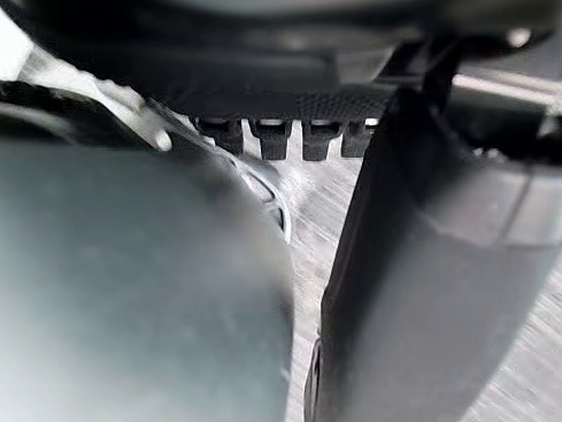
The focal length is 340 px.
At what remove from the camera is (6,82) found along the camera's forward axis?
0.07 metres

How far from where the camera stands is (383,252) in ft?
0.17

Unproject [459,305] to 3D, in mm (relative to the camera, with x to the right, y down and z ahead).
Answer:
(27, 14, 49)

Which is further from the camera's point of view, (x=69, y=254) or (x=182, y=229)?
(x=182, y=229)

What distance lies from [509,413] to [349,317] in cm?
80.2

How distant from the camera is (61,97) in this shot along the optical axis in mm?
77

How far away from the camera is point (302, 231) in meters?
0.60

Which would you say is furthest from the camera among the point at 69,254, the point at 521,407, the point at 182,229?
the point at 521,407

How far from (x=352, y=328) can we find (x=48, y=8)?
6.8 centimetres

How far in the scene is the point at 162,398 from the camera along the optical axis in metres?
0.05

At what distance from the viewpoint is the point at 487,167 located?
41mm

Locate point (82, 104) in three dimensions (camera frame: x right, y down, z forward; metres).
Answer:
(-0.043, -0.023, 0.079)

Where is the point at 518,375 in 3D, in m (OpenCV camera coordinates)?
(0.453, 0.311, 0.602)

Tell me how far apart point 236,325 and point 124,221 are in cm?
2.8

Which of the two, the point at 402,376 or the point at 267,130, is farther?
the point at 267,130

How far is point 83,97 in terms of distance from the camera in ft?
0.27

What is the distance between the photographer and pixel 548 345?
589 mm

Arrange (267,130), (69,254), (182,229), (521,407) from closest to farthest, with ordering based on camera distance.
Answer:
(69,254)
(182,229)
(267,130)
(521,407)

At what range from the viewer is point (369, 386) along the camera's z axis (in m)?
0.06

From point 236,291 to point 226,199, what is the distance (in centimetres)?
3.1

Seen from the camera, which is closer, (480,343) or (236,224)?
(480,343)

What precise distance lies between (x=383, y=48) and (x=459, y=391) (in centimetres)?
5.9

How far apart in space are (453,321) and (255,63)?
50 mm
